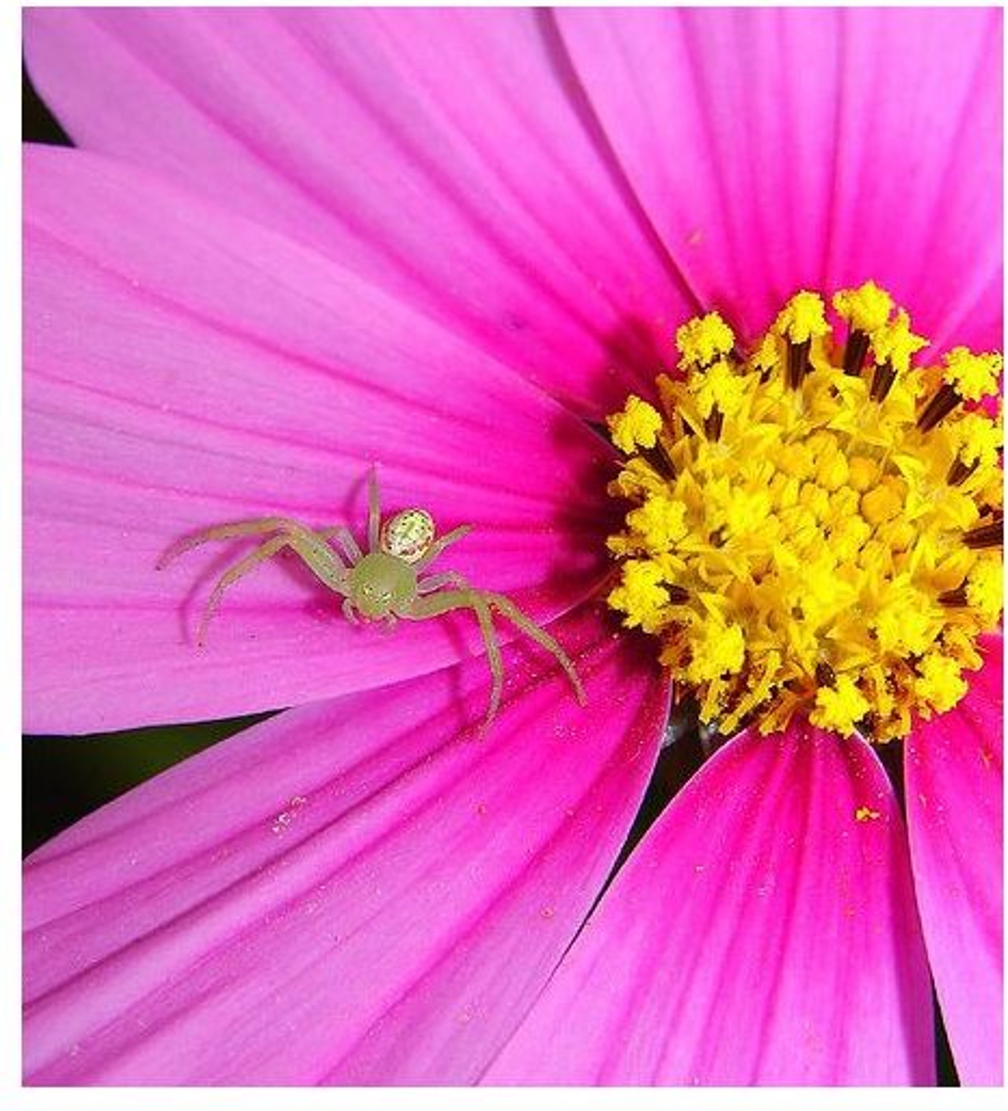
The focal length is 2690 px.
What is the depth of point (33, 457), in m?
0.082
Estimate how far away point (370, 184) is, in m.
0.085
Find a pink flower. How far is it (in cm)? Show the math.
Location: (474, 398)
Endpoints: (448, 18), (492, 1081)
Apparent span = √((492 − 448)² + (1081 − 18)²) = 1064 px
Actual span ≈ 3.3 cm
Depth = focal length × actual span / apparent span = 2690 × 3.3 / 1064 = 8.3 cm
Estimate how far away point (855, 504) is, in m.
0.085
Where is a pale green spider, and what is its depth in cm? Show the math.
Location: (379, 576)
Endpoints: (184, 537), (565, 653)
Apparent span = √((565 − 184)² + (653 − 537)²) = 398 px
Actual span ≈ 1.2 cm
Depth = focal length × actual span / apparent span = 2690 × 1.2 / 398 = 8.1 cm
